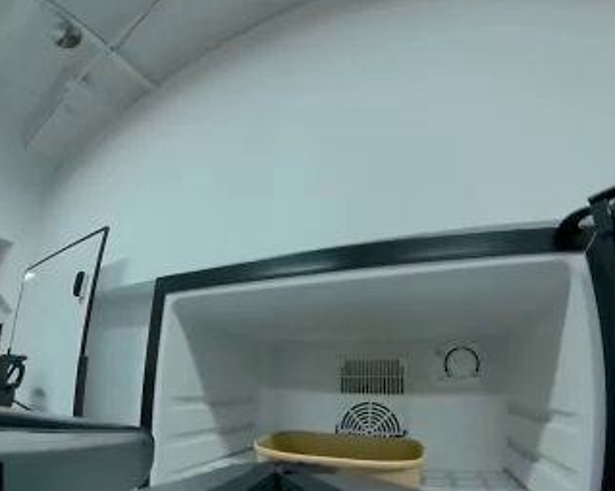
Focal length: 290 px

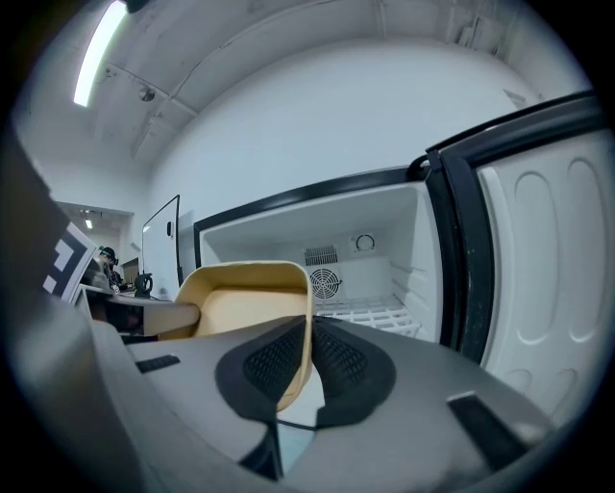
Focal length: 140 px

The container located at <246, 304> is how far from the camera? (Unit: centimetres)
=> Approx. 15.0 centimeters.
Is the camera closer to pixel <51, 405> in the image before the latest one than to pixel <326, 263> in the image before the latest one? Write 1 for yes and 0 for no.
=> 0
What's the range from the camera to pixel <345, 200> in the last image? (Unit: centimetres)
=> Approx. 17.8 centimeters.
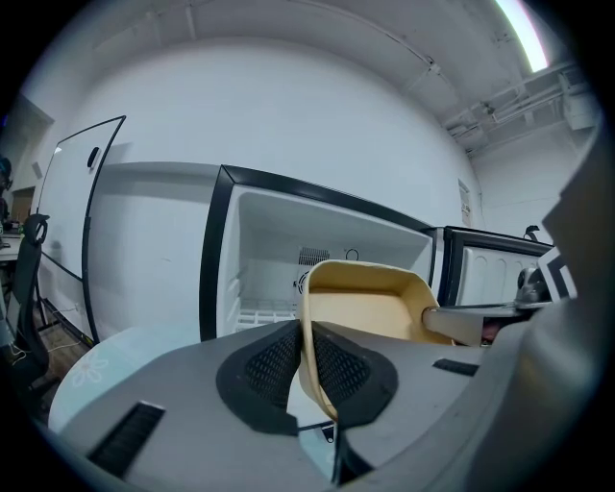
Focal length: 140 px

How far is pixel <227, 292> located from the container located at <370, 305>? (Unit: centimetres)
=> Approx. 16.8 centimeters.
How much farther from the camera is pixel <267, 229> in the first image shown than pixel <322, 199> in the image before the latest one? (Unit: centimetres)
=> 74.2 centimeters.
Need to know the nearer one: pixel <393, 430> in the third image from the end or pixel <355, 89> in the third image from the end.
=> Pixel <393, 430> in the third image from the end.
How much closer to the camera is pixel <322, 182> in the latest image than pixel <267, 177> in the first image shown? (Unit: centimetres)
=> 31.9 centimeters.
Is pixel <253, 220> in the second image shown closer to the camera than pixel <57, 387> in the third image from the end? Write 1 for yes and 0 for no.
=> 1
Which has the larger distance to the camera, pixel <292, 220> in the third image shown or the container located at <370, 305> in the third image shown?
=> Pixel <292, 220> in the third image shown.
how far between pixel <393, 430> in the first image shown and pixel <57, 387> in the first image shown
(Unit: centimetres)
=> Approx. 134.6 centimeters.
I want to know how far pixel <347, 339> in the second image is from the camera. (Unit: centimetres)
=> Approx. 7.1 centimeters.
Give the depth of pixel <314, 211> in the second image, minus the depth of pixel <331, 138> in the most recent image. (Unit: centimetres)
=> -51.1 centimeters.
